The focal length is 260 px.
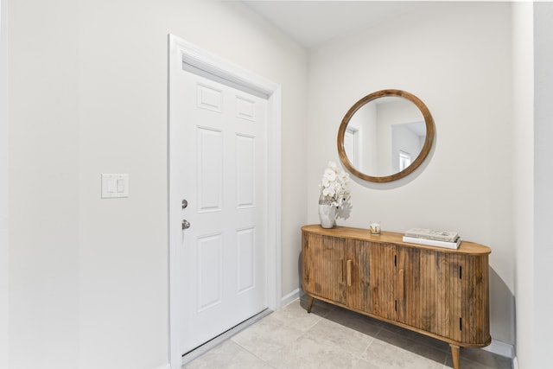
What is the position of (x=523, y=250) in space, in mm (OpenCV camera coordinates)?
(1103, 294, 1157)

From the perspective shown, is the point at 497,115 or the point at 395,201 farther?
the point at 395,201

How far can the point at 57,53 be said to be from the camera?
3.85 ft

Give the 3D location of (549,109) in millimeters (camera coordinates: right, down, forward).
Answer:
(802, -220, 759)

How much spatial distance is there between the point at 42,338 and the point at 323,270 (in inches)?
68.6

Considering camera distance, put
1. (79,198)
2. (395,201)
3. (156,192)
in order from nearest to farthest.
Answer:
1. (79,198)
2. (156,192)
3. (395,201)

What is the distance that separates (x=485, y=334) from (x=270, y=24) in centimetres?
273

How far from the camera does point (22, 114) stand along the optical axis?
3.55 feet

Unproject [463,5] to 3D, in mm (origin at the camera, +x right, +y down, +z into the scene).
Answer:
(1347, -1288, 1863)

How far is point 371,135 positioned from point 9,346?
2.56 metres

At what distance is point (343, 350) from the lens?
1.79 metres

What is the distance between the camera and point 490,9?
176 cm

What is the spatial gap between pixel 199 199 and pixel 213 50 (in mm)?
1059

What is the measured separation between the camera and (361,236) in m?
2.00

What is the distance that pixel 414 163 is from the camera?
2.05m

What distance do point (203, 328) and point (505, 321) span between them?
6.77ft

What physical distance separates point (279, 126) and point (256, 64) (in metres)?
0.55

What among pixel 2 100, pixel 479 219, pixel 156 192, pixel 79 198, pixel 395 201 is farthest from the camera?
pixel 395 201

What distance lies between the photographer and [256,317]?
223cm

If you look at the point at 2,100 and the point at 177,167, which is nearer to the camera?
the point at 2,100

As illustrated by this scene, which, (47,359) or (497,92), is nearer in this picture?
(47,359)

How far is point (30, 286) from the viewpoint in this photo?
110cm

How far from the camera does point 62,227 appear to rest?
46.8 inches
